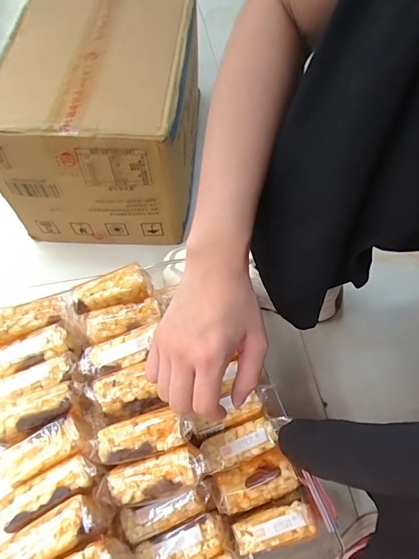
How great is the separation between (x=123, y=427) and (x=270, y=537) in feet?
0.55

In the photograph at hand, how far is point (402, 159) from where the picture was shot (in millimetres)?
241

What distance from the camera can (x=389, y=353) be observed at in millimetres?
542

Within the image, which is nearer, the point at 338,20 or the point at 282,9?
the point at 338,20

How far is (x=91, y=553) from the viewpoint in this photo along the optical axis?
0.29m

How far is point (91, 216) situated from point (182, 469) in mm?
391

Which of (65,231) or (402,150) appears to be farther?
(65,231)

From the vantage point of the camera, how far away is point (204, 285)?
0.30 m

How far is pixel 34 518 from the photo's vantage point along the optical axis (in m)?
0.31

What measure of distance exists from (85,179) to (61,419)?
31.0 centimetres

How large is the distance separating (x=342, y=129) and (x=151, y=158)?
288 mm

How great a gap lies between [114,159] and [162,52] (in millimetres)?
410

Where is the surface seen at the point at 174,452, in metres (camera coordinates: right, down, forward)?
(-0.031, 0.151, 0.326)

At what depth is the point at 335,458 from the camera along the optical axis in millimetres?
268

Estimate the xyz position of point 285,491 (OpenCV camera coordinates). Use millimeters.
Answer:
(75, 208, 362)

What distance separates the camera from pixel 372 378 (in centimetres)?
52.7

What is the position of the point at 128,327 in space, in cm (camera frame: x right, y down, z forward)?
(-8.3, 5.0, 39.5)

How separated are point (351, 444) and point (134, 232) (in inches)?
17.57

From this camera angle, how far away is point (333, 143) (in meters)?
0.26

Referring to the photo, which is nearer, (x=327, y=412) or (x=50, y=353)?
(x=50, y=353)

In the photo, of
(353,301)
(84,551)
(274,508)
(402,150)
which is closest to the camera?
(402,150)

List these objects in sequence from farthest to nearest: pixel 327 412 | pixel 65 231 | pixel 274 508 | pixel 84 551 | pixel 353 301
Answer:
pixel 65 231 → pixel 353 301 → pixel 327 412 → pixel 274 508 → pixel 84 551

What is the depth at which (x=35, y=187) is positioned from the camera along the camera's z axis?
543mm
